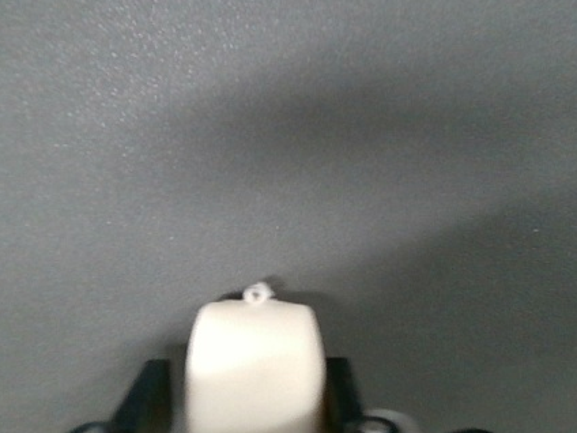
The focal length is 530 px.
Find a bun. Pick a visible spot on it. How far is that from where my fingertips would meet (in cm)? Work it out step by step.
Where the fingertips would meet: pixel (248, 409), depth ≈ 16.4 cm
Bun: pixel (252, 417), depth ≈ 12.9 cm
Ahead = object depth - fingertip depth = 12.9 - 16.4 = -3.5 cm
Right of the fingertips ≈ 0.3 cm
Down from the fingertips ≈ -1.1 cm
Straight-line distance = √(ahead² + right² + down²) = √((-3.5)² + 0.3² + (-1.1)²) = 3.7 cm
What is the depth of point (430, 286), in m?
0.16
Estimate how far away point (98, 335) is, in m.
0.16
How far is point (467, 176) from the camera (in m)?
0.15
